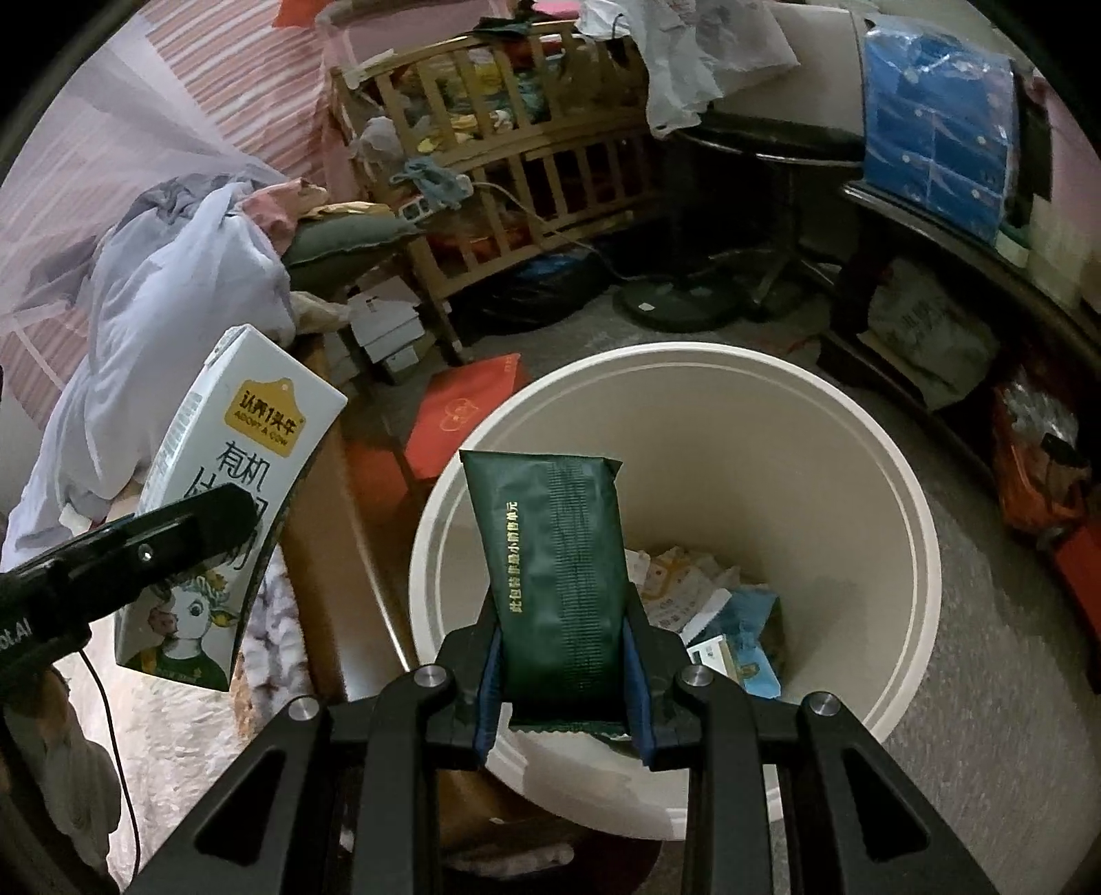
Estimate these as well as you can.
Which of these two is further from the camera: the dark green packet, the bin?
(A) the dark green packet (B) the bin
(B) the bin
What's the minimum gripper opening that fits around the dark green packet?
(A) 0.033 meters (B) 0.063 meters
(A) 0.033 meters
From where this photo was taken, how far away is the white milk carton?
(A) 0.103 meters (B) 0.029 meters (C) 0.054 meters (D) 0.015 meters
(A) 0.103 meters
